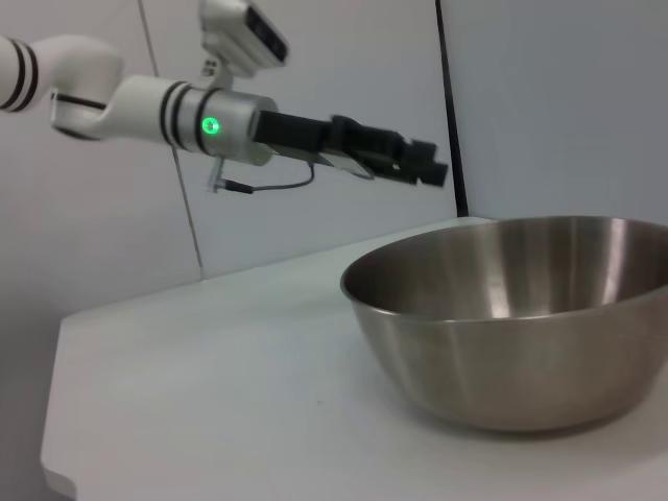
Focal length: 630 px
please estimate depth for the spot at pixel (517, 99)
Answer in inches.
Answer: Around 30.8 in.
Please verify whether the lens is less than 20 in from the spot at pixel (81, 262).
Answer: no
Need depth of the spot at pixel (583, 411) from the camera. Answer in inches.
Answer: 13.7 in from the camera.
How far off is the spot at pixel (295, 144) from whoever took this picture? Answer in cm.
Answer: Maybe 49.5 cm.
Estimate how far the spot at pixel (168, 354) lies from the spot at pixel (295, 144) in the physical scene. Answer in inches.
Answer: Roughly 9.4 in in a straight line.
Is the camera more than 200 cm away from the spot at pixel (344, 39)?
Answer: no
